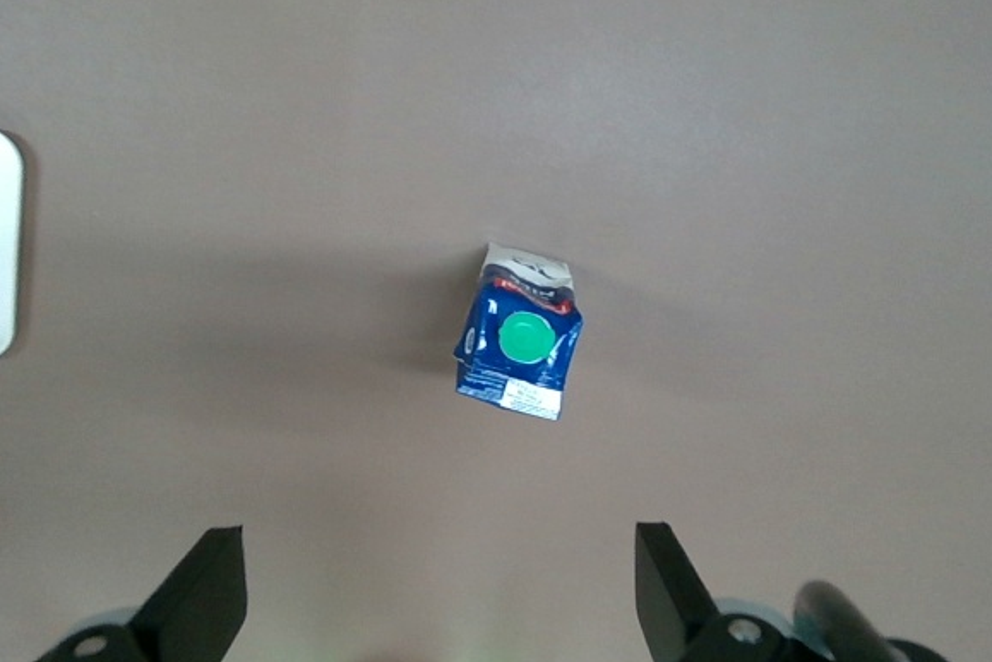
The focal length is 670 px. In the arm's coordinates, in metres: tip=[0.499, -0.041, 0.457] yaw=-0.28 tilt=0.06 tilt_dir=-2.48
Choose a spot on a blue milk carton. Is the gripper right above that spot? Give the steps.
Blue milk carton: pixel (523, 326)
Going straight down, the gripper lands at: (477, 319)
Error right in the image ≈ 0.029 m
Error up in the image ≈ -0.003 m
Image right, in the arm's axes = (cos(yaw), sin(yaw)) = (cos(-0.28), sin(-0.28)) = (0.961, -0.276)
Image up, in the arm's axes = (-sin(yaw), cos(yaw)) = (0.276, 0.961)
Move = error right × image right + error up × image up = 0.029 × (0.961, -0.276) + (-0.003) × (0.276, 0.961) = (0.027, -0.011) m
New position = tip + move = (0.499, -0.041) + (0.027, -0.011) = (0.526, -0.052) m
Length of the move = √(0.027² + (-0.011)²) = 0.029 m
Lined up (within 0.02 m)? 0.029 ≥ 0.02, so no
